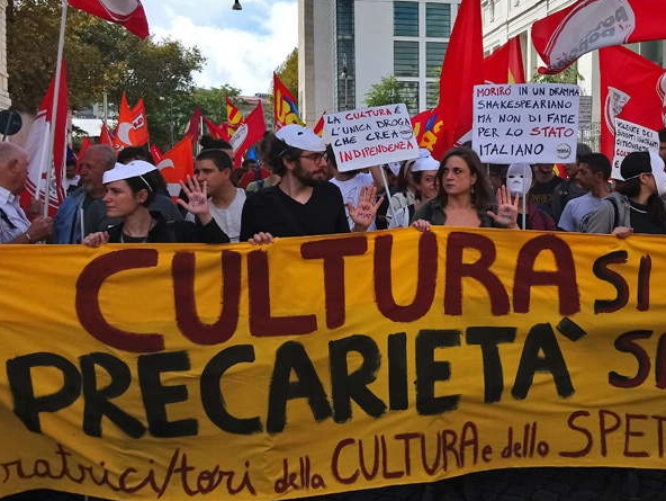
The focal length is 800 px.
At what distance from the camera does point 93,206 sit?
566cm

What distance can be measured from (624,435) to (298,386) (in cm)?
156

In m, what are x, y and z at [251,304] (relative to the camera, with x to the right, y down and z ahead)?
(-0.37, 0.25, 3.81)

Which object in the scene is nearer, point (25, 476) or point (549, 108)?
point (25, 476)

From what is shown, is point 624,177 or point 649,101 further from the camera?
point 649,101

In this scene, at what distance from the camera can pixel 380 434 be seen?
380cm

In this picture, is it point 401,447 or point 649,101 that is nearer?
point 401,447

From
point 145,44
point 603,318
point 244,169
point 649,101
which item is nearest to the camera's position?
point 603,318

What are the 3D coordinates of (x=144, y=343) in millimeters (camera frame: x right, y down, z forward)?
(-842, 415, 3789)

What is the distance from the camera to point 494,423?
3819mm

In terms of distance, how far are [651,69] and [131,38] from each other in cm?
5652

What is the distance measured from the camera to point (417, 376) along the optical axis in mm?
3800

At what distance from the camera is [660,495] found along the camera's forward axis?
4.04 metres

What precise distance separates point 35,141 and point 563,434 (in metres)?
4.79

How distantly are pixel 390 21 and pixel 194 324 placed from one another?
6809 centimetres

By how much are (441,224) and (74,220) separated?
9.33 ft

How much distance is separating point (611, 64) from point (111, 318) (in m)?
6.06

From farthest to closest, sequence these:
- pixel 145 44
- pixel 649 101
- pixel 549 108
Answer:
1. pixel 145 44
2. pixel 649 101
3. pixel 549 108

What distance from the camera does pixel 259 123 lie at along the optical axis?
13.4 meters

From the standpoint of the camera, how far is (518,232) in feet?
12.6

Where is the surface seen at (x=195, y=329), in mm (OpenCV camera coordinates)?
(-620, 354, 3797)

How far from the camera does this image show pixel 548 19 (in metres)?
6.42

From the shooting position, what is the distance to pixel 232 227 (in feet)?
17.6
